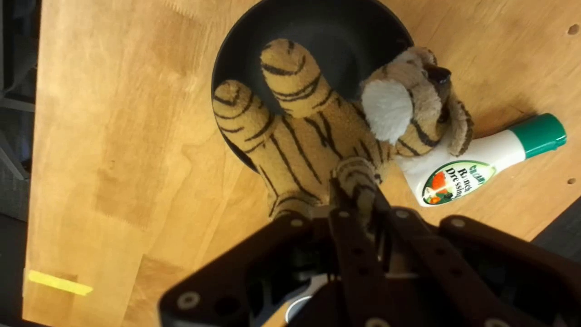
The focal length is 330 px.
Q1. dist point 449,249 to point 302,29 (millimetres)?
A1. 254 millimetres

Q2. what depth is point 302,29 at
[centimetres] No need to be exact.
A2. Close to 30 centimetres.

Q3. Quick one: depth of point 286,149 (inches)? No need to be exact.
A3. 7 inches.

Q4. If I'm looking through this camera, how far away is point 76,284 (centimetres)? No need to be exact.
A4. It's 51 centimetres away.

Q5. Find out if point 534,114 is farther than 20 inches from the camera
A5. No.

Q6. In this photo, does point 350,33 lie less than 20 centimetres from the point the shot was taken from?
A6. No.

